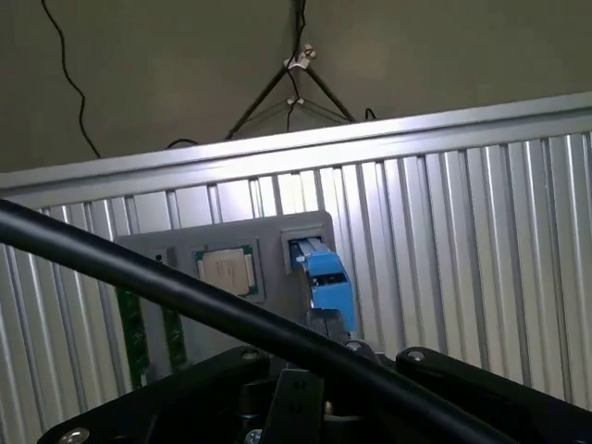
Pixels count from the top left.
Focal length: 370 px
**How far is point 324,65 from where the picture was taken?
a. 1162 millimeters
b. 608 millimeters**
a.

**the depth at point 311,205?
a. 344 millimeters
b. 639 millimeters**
a.

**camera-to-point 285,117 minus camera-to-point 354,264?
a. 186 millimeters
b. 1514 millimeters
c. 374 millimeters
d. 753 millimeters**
d.

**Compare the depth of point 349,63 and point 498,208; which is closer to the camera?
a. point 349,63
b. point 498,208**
b.

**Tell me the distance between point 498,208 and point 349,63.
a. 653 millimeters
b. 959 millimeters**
b.

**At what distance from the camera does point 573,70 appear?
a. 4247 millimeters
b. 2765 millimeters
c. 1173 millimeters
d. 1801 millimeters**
c.

